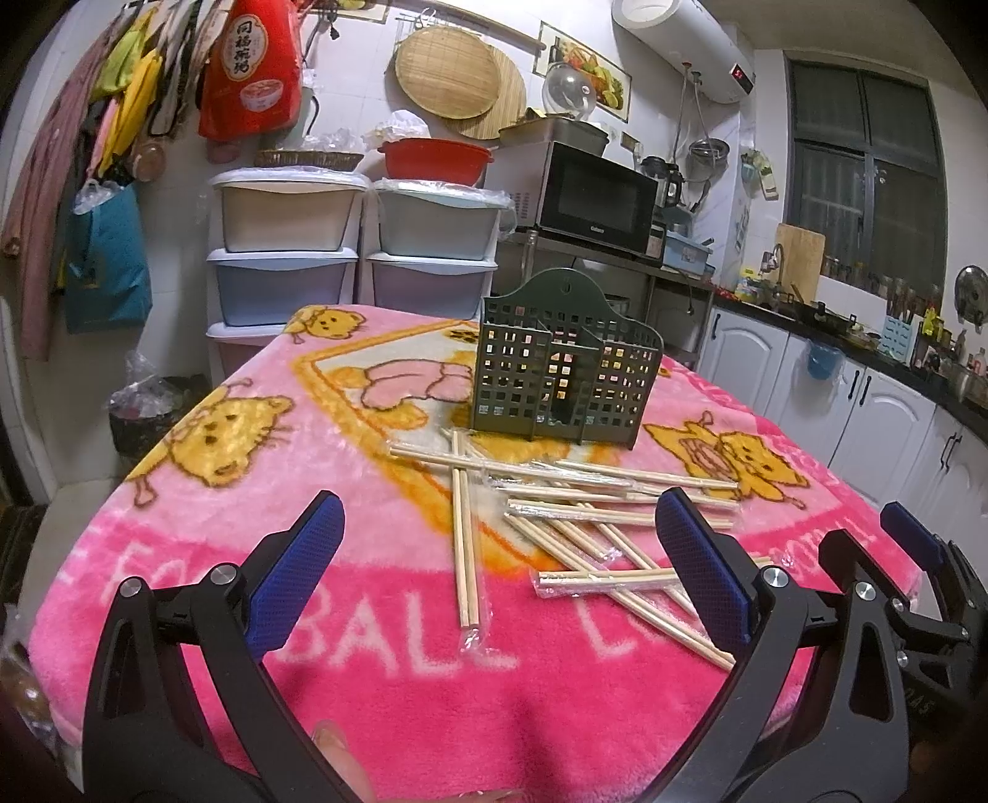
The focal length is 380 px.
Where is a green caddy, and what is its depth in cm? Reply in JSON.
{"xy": [565, 377], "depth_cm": 35.5}
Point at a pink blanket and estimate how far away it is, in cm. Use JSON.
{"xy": [371, 649], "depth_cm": 14.4}
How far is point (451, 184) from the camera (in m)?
0.778
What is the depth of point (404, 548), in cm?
21.2
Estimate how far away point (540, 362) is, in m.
0.338
